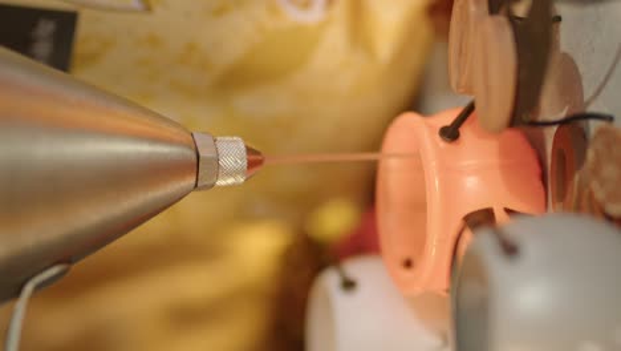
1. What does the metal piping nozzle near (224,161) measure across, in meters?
Approximately 0.013 meters.
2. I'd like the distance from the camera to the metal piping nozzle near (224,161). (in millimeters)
Its depth is about 272 millimeters.
